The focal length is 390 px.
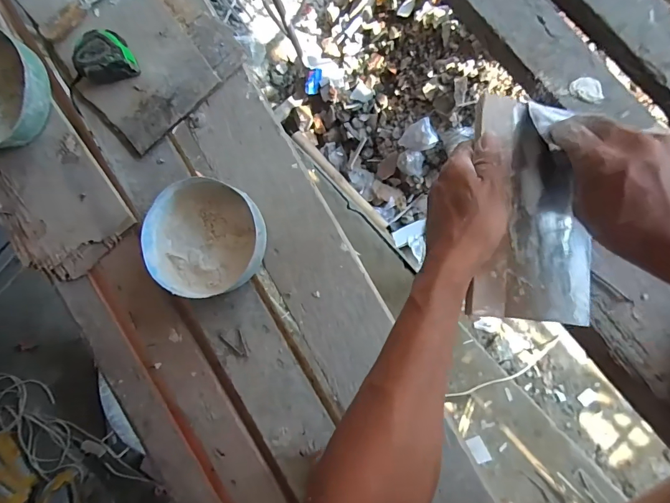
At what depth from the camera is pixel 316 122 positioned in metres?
2.585

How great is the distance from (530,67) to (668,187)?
0.316 meters

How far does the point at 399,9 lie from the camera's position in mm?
2205

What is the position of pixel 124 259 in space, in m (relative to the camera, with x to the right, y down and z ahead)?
(-0.324, 0.013, 0.601)

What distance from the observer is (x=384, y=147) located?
2412 mm

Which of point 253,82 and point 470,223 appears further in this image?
point 253,82

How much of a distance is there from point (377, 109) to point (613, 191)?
7.507ft

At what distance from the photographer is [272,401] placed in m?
0.556

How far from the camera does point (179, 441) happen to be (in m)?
0.588

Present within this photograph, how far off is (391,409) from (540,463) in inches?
98.81

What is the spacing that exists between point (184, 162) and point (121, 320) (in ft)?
0.868

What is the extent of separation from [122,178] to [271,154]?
244mm

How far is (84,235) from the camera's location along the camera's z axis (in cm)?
60.3

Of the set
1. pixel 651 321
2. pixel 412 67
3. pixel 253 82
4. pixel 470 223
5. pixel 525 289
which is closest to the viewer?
pixel 470 223

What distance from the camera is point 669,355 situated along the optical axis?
446mm

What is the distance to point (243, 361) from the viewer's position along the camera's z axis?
56.0 centimetres

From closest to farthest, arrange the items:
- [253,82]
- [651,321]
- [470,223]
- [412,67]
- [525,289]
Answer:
[470,223]
[525,289]
[651,321]
[253,82]
[412,67]

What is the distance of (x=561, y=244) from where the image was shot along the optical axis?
35.1 centimetres

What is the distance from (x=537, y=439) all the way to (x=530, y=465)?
0.525ft

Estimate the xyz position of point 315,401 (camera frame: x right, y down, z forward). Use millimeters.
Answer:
(-27, 210, 545)

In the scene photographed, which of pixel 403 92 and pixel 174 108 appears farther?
pixel 403 92

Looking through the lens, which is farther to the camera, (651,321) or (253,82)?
(253,82)

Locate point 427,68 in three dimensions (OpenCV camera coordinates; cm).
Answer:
(50.7, -100.6, 214.2)
